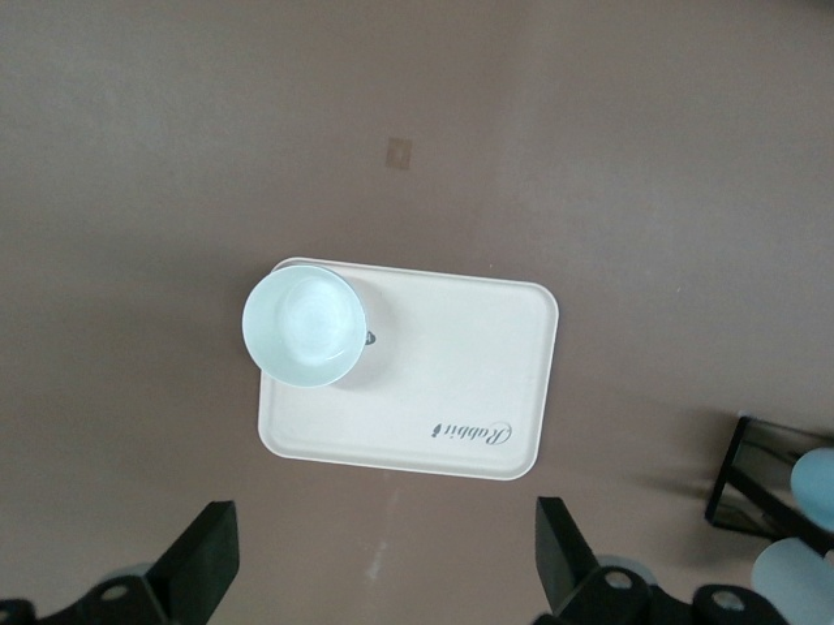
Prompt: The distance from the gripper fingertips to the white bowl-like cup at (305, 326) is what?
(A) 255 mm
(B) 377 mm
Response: B

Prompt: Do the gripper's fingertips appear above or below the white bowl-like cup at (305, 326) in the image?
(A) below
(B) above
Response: A

